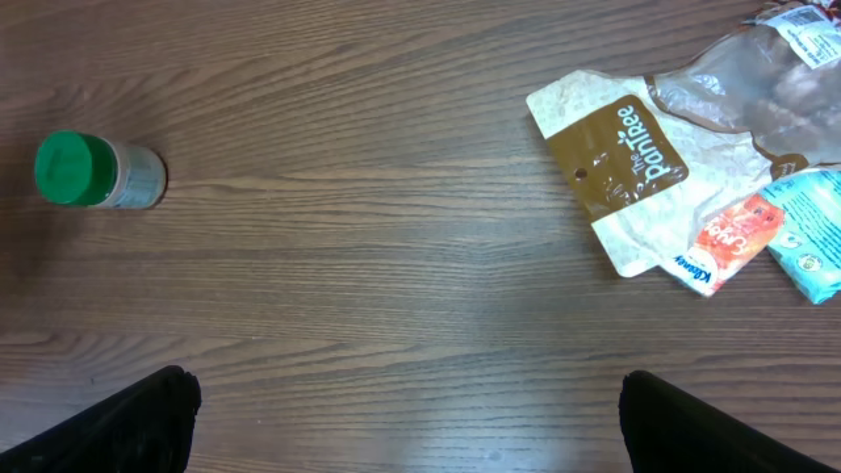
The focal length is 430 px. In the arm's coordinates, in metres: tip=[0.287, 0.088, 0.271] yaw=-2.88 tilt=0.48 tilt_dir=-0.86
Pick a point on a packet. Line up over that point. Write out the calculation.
Packet: pixel (804, 247)
Going straight down, the gripper lands at: (489, 275)
Gap right in the image ≈ 0.216 m
Gap up in the image ≈ 0.027 m
Image right, in the arm's axes = (cos(yaw), sin(yaw)) = (cos(-2.88), sin(-2.88)) = (-0.966, -0.259)
Image up, in the arm's axes = (-sin(yaw), cos(yaw)) = (0.259, -0.966)
Move = gap right × image right + gap up × image up = 0.216 × (-0.966, -0.259) + 0.027 × (0.259, -0.966) = (-0.202, -0.082) m
New position = tip + move = (0.287, 0.088) + (-0.202, -0.082) = (0.085, 0.006) m
Distance to move = √((-0.202)² + (-0.082)²) = 0.218 m
Lined up already (within 0.02 m)? 0.218 ≥ 0.02, so no
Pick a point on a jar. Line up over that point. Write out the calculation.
Jar: pixel (95, 171)
Going straight down, the gripper lands at: (489, 275)
Gap right in the image ≈ -0.338 m
Gap up in the image ≈ 0.088 m
Image right, in the arm's axes = (cos(yaw), sin(yaw)) = (cos(-2.88), sin(-2.88)) = (-0.966, -0.259)
Image up, in the arm's axes = (-sin(yaw), cos(yaw)) = (0.259, -0.966)
Move = gap right × image right + gap up × image up = -0.338 × (-0.966, -0.259) + 0.088 × (0.259, -0.966) = (0.349, 0.003) m
New position = tip + move = (0.287, 0.088) + (0.349, 0.003) = (0.636, 0.091) m
Distance to move = √(0.349² + 0.003²) = 0.349 m
Lined up already (within 0.02 m)? 0.349 ≥ 0.02, so no
